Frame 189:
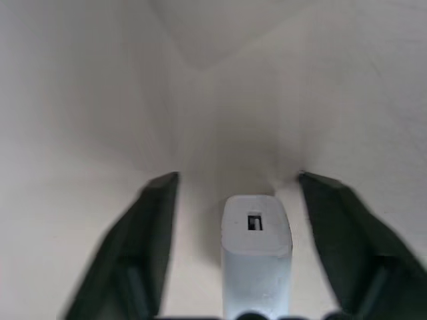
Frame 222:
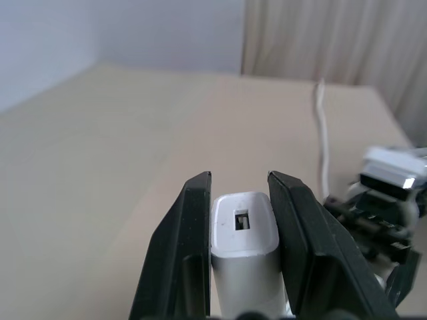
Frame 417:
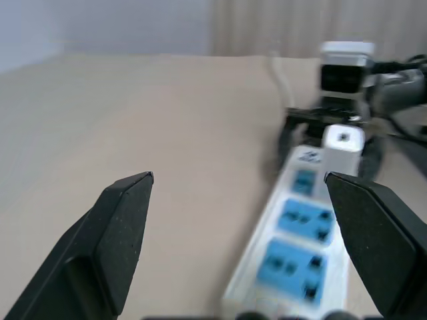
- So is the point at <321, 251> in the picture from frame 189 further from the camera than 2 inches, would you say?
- yes
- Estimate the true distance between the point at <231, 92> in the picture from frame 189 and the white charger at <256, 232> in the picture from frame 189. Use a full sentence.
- The actual distance between the point at <231, 92> in the picture from frame 189 and the white charger at <256, 232> in the picture from frame 189 is close to 2.1 inches.
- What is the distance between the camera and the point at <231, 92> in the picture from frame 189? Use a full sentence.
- The scene depth at the point at <231, 92> in the picture from frame 189 is 3.9 inches.
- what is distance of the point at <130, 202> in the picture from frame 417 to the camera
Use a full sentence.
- In camera coordinates, the point at <130, 202> in the picture from frame 417 has a depth of 3.1 inches.
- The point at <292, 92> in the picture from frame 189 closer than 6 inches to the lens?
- yes
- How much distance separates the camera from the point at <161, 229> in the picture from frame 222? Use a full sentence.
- The point at <161, 229> in the picture from frame 222 is at a depth of 2.8 inches.
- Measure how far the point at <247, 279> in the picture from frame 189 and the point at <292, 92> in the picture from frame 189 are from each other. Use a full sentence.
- The Euclidean distance from the point at <247, 279> in the picture from frame 189 to the point at <292, 92> in the picture from frame 189 measures 2.7 inches.
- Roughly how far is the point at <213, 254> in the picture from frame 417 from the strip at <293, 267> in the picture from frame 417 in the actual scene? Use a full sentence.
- Between the point at <213, 254> in the picture from frame 417 and the strip at <293, 267> in the picture from frame 417, the distance is 2.7 inches.
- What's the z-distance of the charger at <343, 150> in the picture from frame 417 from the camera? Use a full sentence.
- Along the camera's viewing axis, the charger at <343, 150> in the picture from frame 417 is 7.2 inches out.
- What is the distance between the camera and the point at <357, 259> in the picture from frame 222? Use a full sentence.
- By my estimate, the point at <357, 259> in the picture from frame 222 is 2.4 inches from the camera.
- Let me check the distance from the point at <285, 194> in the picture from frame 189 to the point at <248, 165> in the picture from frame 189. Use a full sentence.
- The Euclidean distance from the point at <285, 194> in the picture from frame 189 to the point at <248, 165> in the picture from frame 189 measures 0.8 inches.
